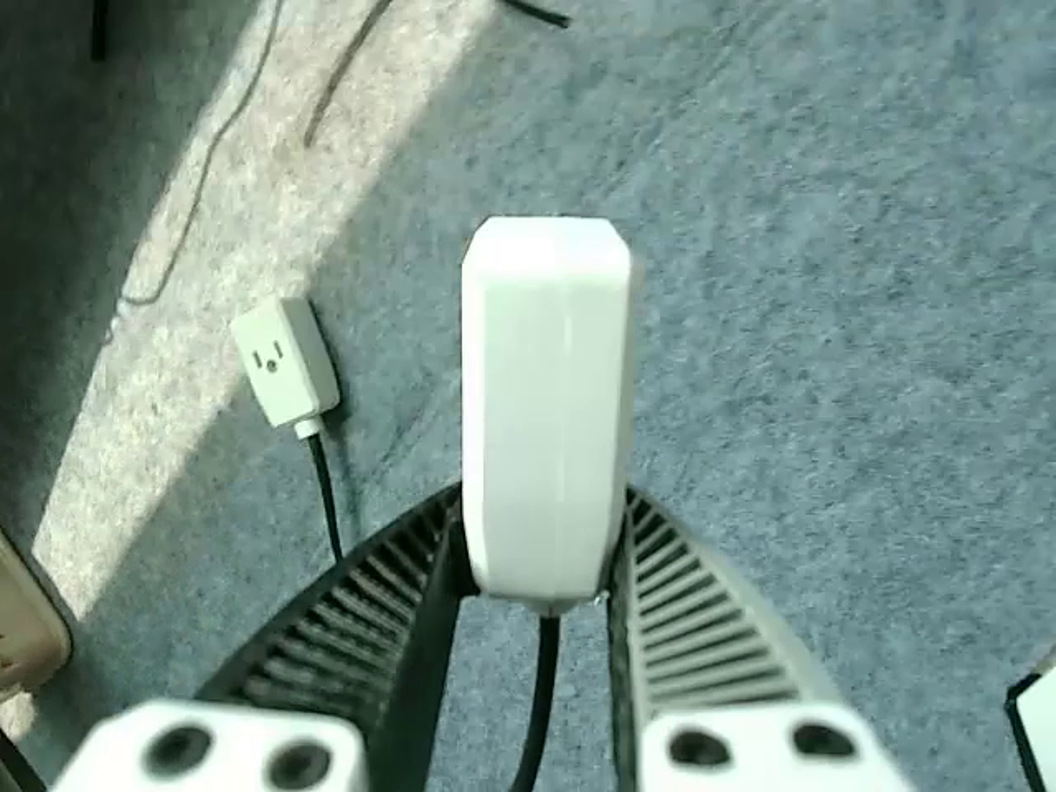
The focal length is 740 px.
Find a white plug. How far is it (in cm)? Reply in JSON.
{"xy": [276, 334], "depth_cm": 30.2}
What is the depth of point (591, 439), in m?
0.104
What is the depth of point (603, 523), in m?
0.109
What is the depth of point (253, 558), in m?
0.353
